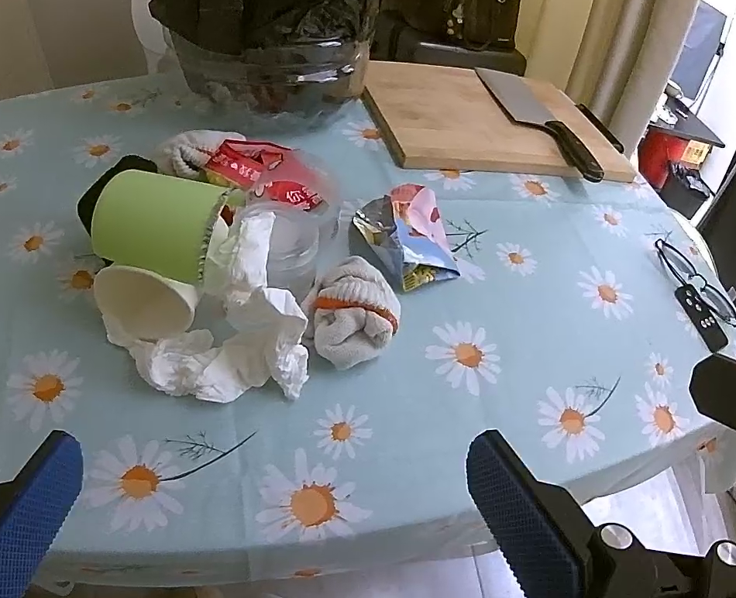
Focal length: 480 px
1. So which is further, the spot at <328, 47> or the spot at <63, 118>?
The spot at <63, 118>
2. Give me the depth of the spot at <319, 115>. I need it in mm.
About 483 mm
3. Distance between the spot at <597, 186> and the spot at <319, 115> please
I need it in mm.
About 359 mm
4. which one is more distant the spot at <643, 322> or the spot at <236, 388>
The spot at <643, 322>
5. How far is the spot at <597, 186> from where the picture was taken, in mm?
About 554 mm
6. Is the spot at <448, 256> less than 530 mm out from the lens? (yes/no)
Yes
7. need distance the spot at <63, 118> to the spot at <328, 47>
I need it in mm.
About 342 mm
